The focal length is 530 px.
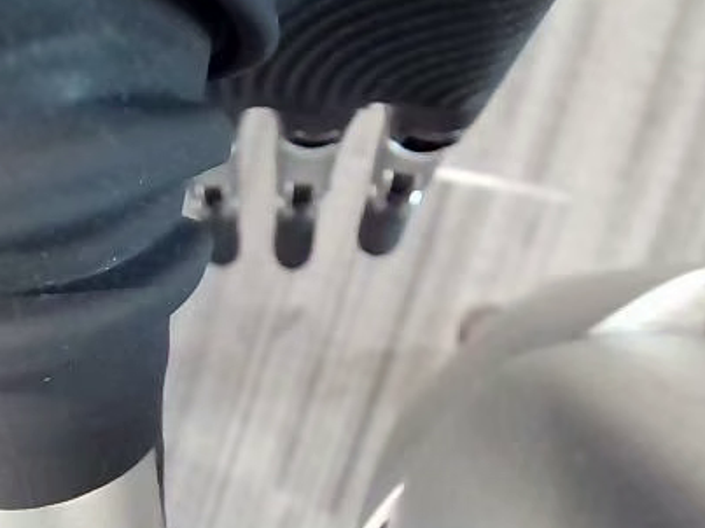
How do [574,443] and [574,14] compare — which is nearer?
[574,443]

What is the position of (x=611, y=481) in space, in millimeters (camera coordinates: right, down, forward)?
(45, 38, 96)

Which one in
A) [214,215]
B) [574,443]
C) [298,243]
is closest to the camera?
[574,443]

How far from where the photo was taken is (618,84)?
0.56 meters

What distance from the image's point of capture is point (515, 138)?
1.904 ft

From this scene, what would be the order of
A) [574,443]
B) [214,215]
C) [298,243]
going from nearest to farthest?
[574,443] < [214,215] < [298,243]

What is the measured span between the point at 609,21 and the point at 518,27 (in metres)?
0.57

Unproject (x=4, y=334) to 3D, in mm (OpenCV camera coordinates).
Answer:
(-32, 6, 45)

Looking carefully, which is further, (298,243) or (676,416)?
(298,243)

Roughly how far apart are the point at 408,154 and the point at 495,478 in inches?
3.09

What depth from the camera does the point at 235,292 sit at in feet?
2.12

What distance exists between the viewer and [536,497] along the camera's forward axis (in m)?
0.10

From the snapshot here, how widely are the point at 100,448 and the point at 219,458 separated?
0.63 m

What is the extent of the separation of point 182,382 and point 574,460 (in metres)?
0.62

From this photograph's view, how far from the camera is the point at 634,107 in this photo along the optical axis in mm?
556

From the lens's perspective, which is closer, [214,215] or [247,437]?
[214,215]

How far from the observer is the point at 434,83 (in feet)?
0.30

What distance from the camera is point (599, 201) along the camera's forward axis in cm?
55.2

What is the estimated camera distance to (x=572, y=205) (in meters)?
0.56

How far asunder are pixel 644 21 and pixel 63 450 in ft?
2.10

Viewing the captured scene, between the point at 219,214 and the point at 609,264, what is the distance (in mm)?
473

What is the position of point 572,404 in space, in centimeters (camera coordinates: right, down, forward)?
(4.3, 2.8, 10.9)

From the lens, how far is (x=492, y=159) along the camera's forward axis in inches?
22.98
